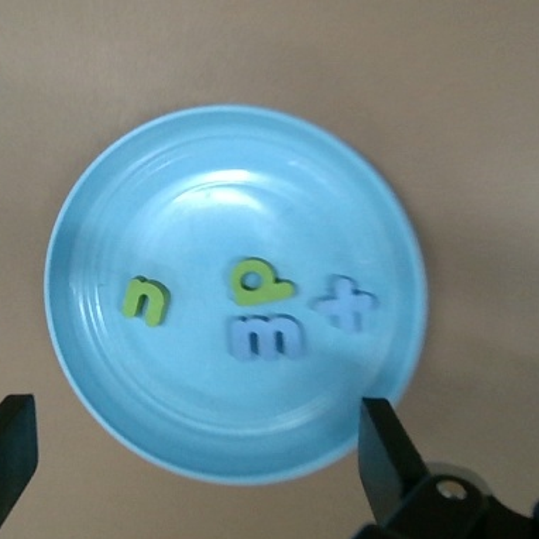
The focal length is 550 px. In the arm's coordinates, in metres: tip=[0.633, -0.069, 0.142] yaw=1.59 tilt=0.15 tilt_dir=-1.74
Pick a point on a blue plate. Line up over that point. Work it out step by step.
Blue plate: pixel (234, 271)
Going straight down, the gripper lands at: (248, 321)
Error right in the image ≈ -0.007 m
Error up in the image ≈ 0.027 m
Image right, in the arm's axes = (cos(yaw), sin(yaw)) = (cos(1.59), sin(1.59)) = (-0.019, 1.000)
Image up, in the arm's axes = (-sin(yaw), cos(yaw)) = (-1.000, -0.019)
Move = error right * image right + error up * image up = -0.007 * (-0.019, 1.000) + 0.027 * (-1.000, -0.019) = (-0.027, -0.008) m
Target = tip + move = (0.633, -0.069) + (-0.027, -0.008) = (0.606, -0.077) m
Length of the move = sqrt((-0.027)^2 + (-0.008)^2) = 0.028 m
Lined up to begin with (within 0.02 m)? 0.028 >= 0.02, so no
